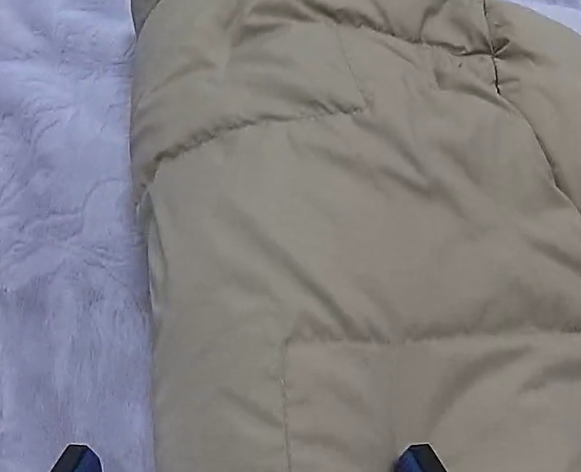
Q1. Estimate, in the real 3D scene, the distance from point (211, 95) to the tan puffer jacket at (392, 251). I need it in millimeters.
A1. 77 mm.

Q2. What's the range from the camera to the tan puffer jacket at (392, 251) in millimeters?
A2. 128 mm.

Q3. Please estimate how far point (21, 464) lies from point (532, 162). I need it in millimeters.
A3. 222 mm.

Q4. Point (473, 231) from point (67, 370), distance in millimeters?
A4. 168 mm.

